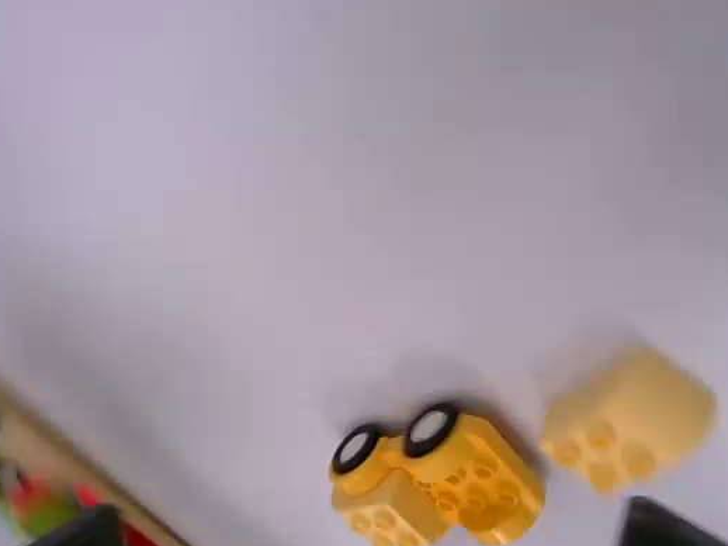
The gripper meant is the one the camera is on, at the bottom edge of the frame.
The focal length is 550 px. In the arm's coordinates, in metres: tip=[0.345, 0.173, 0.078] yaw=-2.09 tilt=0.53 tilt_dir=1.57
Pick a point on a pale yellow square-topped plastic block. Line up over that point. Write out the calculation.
Pale yellow square-topped plastic block: pixel (626, 427)
Going straight down, the gripper lands at: (535, 231)
Offset right in the picture ≈ 0.044 m
Offset up in the picture ≈ -0.054 m
Picture right, in the arm's axes = (cos(yaw), sin(yaw)) = (cos(-2.09), sin(-2.09)) = (-0.496, -0.868)
Picture up, in the arm's axes = (-sin(yaw), cos(yaw)) = (0.868, -0.496)
Move = offset right × picture right + offset up × picture up = 0.044 × (-0.496, -0.868) + (-0.054) × (0.868, -0.496) = (-0.069, -0.011) m
New position = tip + move = (0.345, 0.173) + (-0.069, -0.011) = (0.276, 0.162) m
Distance to move = √((-0.069)² + (-0.011)²) = 0.070 m
Lined up already (within 0.02 m)? 0.070 ≥ 0.02, so no
